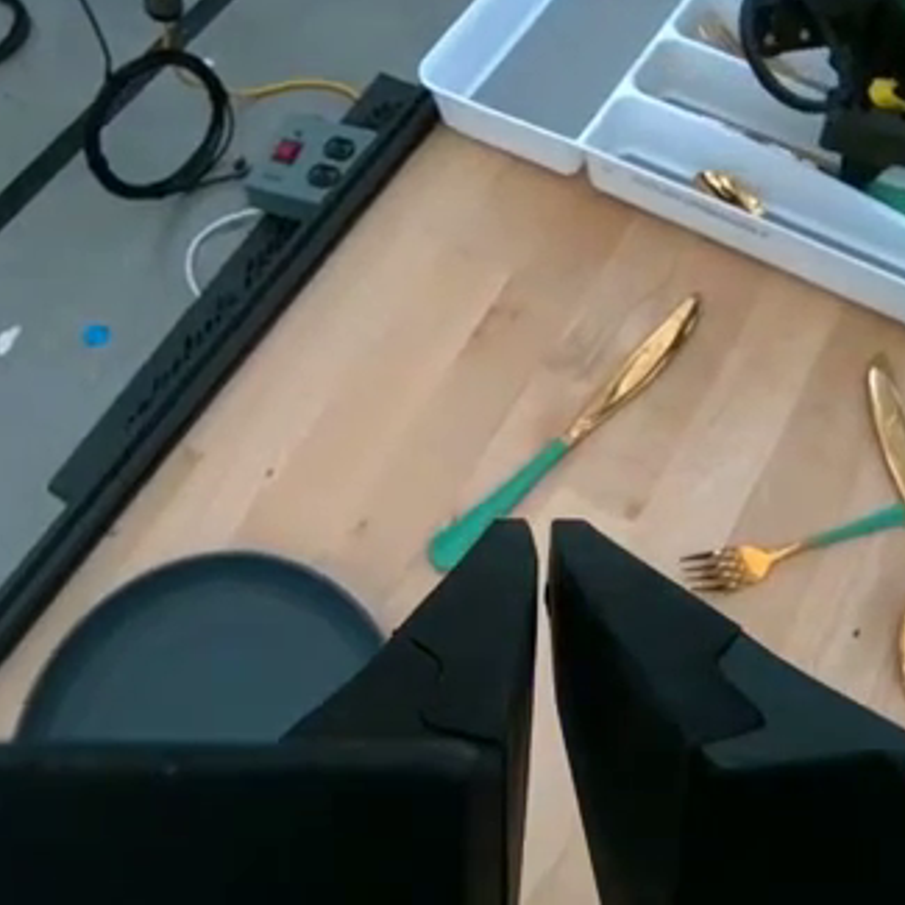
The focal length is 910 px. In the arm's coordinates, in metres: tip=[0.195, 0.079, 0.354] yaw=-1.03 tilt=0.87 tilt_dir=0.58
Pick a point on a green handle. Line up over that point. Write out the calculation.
Green handle: at (886, 519)
Where the gripper would land: (529, 831)
Offset right in the picture ≈ 0.198 m
Offset up in the picture ≈ 0.151 m
Picture right, in the arm's axes = (cos(yaw), sin(yaw)) = (cos(-1.03), sin(-1.03)) = (0.515, -0.857)
Picture up, in the arm's axes = (-sin(yaw), cos(yaw)) = (0.857, 0.515)
Move = offset right × picture right + offset up × picture up = 0.198 × (0.515, -0.857) + 0.151 × (0.857, 0.515) = (0.231, -0.092) m
Target = tip + move = (0.195, 0.079) + (0.231, -0.092) = (0.426, -0.013) m
Length of the move = √(0.231² + (-0.092)²) = 0.249 m
Lined up to begin with (within 0.02 m)? 0.249 ≥ 0.02, so no
